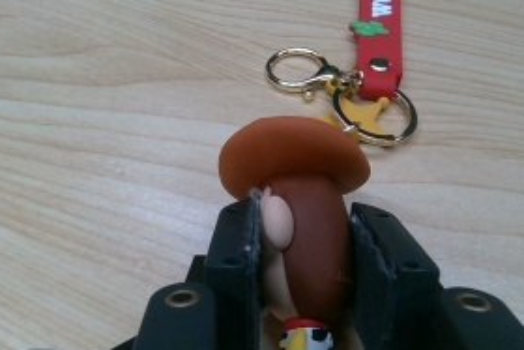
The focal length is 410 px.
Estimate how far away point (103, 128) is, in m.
0.143
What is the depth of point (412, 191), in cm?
12.8
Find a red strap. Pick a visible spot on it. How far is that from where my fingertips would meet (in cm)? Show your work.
Where the fingertips would meet: at (302, 246), depth ≈ 11.2 cm
Red strap: at (380, 47), depth ≈ 15.4 cm
Ahead = object depth − fingertip depth = 15.4 − 11.2 = 4.2 cm
Right of the fingertips ≈ 3.3 cm
Down from the fingertips ≈ -7.3 cm
Distance = √(ahead² + right² + down²) = √(4.2² + 3.3² + (-7.3)²) = 9.0 cm
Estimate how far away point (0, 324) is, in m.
0.108
